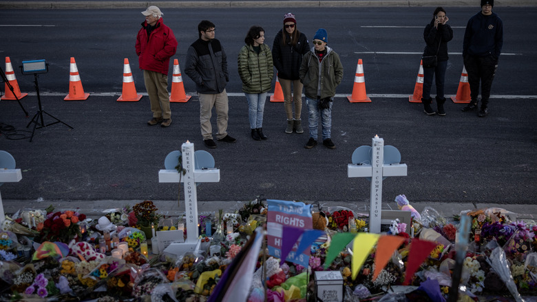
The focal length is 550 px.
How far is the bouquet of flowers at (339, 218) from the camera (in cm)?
615.6
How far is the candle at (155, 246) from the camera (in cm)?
593.4
